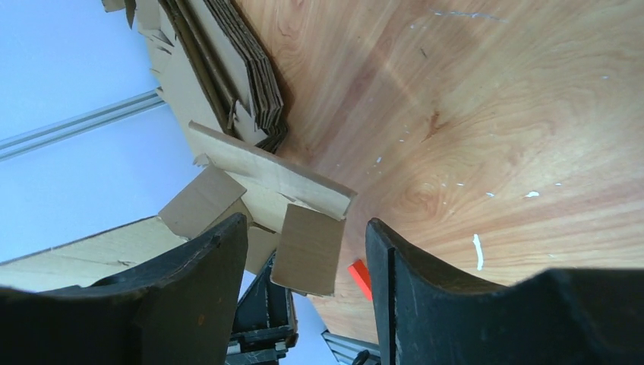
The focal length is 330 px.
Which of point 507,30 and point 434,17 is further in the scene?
point 434,17

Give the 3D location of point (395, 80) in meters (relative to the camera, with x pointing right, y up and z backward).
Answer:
(0.053, 0.069, -0.226)

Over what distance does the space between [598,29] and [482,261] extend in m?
0.16

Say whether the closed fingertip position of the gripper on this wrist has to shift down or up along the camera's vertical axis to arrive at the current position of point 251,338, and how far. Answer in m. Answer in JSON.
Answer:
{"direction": "down", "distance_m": 0.136}

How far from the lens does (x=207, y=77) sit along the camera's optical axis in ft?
1.50

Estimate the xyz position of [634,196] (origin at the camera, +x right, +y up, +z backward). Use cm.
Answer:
(13.9, -0.7, -14.2)

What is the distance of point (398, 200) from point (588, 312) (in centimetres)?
25.9

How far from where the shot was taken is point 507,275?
22.3 centimetres

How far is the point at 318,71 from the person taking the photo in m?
0.30

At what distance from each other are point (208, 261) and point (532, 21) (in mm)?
166

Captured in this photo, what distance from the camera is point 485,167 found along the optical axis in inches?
7.79

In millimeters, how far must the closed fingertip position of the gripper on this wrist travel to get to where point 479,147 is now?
119

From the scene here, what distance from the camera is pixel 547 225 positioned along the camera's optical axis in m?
0.18

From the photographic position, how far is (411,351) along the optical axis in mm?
73

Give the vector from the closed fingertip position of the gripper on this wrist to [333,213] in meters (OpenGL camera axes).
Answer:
(0.015, -0.001, -0.041)

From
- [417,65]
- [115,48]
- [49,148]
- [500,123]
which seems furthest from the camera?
[49,148]

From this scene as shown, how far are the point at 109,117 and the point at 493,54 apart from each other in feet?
2.93

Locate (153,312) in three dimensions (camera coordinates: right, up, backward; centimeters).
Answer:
(-3.4, -2.7, -6.6)

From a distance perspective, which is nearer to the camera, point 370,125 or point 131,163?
point 370,125

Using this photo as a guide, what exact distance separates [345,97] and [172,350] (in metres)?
0.24

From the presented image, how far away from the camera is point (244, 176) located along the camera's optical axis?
0.669 feet

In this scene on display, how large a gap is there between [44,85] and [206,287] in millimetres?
793

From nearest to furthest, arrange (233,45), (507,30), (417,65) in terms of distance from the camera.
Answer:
(507,30)
(417,65)
(233,45)

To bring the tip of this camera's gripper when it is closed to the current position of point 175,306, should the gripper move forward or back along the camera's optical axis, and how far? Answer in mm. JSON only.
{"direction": "back", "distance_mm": 74}

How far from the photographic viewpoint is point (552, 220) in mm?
178

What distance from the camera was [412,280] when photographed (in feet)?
0.24

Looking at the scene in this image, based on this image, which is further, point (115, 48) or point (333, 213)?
point (115, 48)
